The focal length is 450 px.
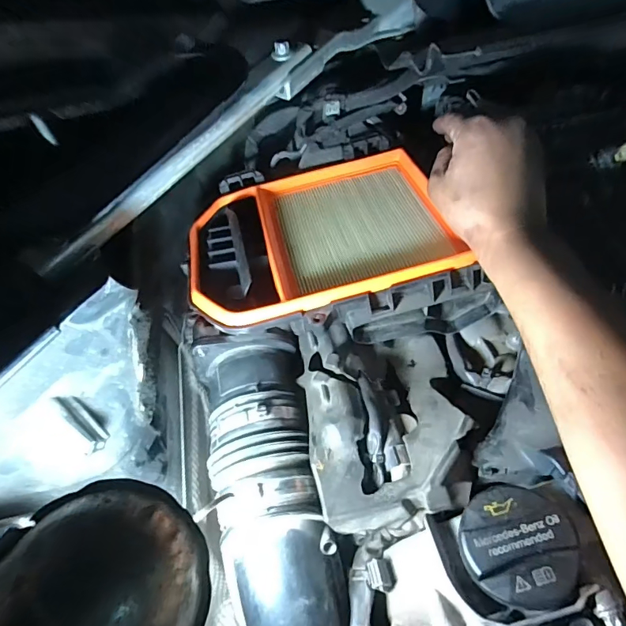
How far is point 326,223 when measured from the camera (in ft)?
1.382

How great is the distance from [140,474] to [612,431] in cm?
30.3

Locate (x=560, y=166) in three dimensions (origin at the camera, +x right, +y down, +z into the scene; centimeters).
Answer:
(21.2, -12.5, 38.6)

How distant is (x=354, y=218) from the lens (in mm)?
420

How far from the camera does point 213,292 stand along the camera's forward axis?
0.403m

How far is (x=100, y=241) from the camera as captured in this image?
1.082ft

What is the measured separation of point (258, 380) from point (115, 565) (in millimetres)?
177

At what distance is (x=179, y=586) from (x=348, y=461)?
15.3 centimetres

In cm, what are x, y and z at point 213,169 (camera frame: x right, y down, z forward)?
(-11.9, -17.1, 54.0)

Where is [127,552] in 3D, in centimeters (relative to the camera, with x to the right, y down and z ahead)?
(-7.1, 9.2, 17.3)

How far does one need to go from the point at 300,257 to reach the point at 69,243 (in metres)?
0.176

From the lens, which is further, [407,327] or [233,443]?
[407,327]

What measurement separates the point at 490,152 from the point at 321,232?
6.21 inches

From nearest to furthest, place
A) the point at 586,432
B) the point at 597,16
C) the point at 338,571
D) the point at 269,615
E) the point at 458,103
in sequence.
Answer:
1. the point at 586,432
2. the point at 269,615
3. the point at 338,571
4. the point at 597,16
5. the point at 458,103

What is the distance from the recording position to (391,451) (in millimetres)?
317

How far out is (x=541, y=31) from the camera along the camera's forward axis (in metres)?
0.331

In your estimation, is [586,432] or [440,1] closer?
[586,432]

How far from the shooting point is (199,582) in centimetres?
18.6

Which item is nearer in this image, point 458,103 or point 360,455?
point 360,455

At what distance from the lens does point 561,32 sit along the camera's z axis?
0.338 metres

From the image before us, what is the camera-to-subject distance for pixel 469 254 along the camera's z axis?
1.125ft

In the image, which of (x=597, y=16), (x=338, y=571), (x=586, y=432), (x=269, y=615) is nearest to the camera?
(x=586, y=432)

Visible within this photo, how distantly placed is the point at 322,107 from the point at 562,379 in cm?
36.5
